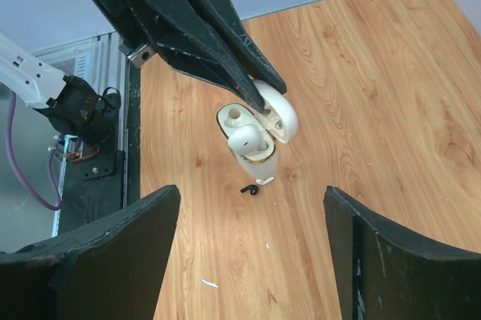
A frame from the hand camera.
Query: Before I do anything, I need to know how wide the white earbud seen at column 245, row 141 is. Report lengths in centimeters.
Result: 1.8 cm
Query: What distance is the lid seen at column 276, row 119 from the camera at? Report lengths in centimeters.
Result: 17.3 cm
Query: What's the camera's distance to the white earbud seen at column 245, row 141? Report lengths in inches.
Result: 6.5 in
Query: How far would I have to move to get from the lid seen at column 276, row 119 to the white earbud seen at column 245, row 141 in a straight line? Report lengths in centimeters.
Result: 2.4 cm
